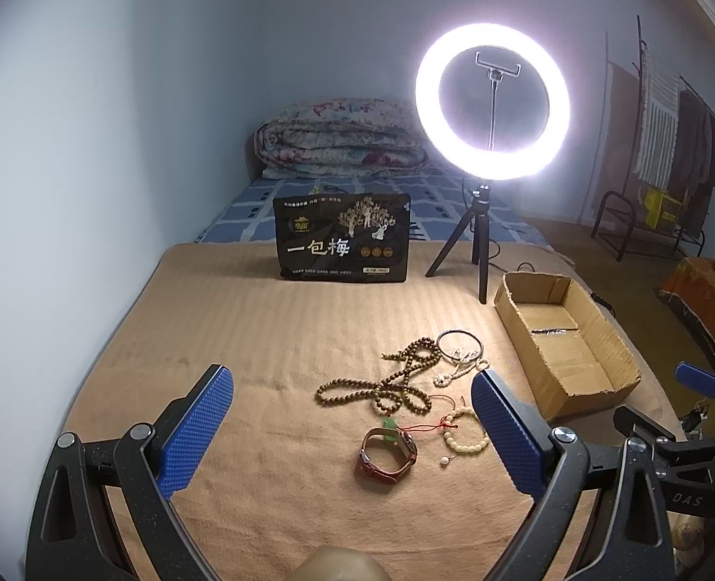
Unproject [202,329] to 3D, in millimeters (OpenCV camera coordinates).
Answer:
(-244, 62, 429)

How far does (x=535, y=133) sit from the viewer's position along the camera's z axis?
1.222 feet

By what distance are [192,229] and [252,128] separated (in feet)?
2.17

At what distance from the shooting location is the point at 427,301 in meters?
0.51

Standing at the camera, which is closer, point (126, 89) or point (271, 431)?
point (271, 431)

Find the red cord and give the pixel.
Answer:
(424, 427)

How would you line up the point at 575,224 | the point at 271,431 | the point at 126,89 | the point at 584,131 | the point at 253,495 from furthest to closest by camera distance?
the point at 575,224
the point at 584,131
the point at 126,89
the point at 271,431
the point at 253,495

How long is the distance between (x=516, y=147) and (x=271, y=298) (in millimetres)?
485

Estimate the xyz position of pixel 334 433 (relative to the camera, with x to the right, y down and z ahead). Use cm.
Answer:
(-2.5, 16.0, 30.7)

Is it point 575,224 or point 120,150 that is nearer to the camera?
point 120,150

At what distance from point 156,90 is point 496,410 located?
2.514ft

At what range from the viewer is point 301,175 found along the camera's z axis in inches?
44.97

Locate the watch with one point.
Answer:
[387,453]

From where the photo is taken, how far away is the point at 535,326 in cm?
44.0

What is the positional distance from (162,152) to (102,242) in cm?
27.5

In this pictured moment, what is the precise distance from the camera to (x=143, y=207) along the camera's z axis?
48.7 cm

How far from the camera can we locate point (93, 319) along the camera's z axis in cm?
35.5

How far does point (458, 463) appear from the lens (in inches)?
10.82

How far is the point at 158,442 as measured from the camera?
0.06 meters
